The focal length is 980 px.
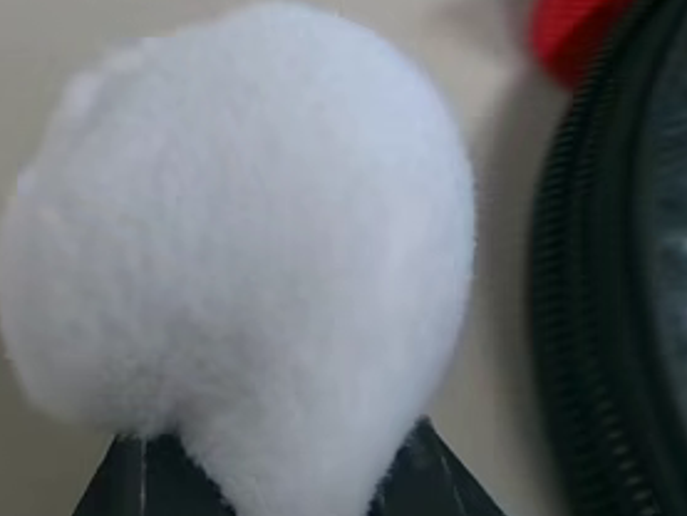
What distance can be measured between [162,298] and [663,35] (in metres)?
0.097

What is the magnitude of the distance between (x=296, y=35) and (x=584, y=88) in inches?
2.92

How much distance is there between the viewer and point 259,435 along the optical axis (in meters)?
0.067

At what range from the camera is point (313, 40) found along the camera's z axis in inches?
2.92

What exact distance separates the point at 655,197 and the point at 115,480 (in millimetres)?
83

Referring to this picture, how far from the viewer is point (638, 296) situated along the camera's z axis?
0.118 meters

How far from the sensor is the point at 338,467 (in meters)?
0.068

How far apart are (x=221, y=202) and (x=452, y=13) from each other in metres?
0.104

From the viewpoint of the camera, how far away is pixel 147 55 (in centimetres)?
7.6

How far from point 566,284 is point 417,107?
0.051 m

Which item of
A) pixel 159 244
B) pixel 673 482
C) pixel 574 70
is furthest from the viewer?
pixel 574 70

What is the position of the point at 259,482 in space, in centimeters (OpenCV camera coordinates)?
(-0.6, 1.5, 6.7)

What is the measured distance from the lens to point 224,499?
6.7 cm

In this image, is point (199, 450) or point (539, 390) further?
point (539, 390)

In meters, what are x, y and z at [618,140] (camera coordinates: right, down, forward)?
(0.033, -0.014, 0.129)

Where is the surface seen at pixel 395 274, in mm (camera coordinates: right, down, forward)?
(3, 1, 70)

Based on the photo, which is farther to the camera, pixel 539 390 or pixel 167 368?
pixel 539 390

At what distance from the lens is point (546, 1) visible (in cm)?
15.2

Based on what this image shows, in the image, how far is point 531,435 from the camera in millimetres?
125

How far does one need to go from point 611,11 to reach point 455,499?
9.7 centimetres

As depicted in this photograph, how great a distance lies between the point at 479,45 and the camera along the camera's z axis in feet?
0.520

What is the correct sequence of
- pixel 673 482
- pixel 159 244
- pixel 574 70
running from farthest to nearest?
1. pixel 574 70
2. pixel 673 482
3. pixel 159 244

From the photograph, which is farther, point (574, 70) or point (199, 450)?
point (574, 70)
